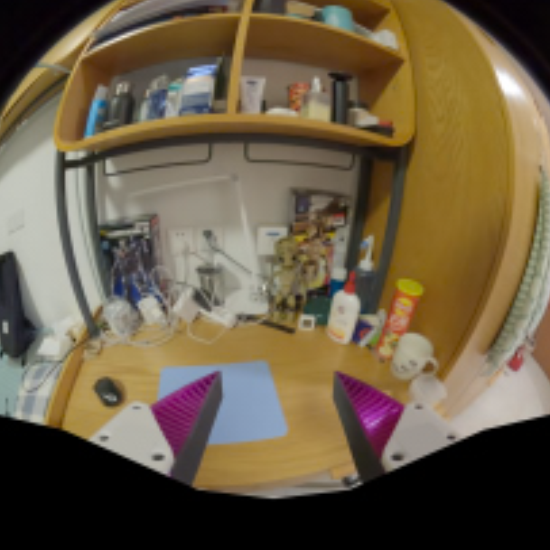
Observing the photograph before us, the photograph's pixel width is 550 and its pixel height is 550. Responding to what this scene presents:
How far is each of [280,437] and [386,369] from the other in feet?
1.056

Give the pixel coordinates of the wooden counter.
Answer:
(304,383)

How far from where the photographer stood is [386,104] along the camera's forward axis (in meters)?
0.471

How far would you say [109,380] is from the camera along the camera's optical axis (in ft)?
1.338

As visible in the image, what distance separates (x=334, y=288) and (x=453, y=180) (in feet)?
1.659

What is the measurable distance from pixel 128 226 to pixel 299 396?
2.097 ft

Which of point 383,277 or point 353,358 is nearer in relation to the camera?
point 353,358

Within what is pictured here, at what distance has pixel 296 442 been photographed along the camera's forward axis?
36.2cm

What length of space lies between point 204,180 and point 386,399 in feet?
2.042

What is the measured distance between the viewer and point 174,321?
67.4cm

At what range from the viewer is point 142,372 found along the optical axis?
0.484 m

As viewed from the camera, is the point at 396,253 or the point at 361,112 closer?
the point at 361,112

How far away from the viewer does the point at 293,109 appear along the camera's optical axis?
0.495 m

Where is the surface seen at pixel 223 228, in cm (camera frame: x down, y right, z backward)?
(-14.6, -16.2, -72.8)

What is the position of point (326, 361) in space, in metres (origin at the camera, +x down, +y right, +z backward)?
(0.218, 0.130, -0.562)

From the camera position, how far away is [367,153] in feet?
1.831

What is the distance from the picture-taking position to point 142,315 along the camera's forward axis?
67.3 cm

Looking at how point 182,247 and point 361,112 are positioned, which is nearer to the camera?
point 361,112
